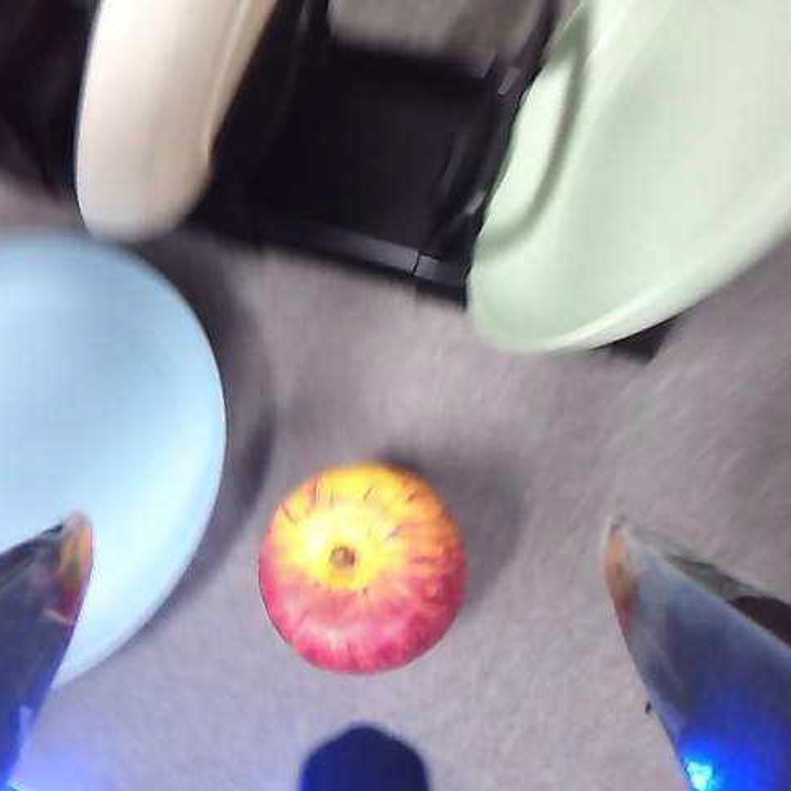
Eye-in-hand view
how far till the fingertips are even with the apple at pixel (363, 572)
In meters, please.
0.084 meters
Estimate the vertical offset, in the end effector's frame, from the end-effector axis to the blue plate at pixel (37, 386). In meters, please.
down: 0.049 meters
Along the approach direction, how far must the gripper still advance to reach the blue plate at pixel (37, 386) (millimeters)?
208 millimeters
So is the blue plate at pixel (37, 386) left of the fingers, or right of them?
left
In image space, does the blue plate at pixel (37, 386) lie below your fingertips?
no
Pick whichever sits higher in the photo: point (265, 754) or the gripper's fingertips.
the gripper's fingertips
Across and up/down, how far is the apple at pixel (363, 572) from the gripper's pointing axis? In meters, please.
right: 0.004 meters and down: 0.066 meters
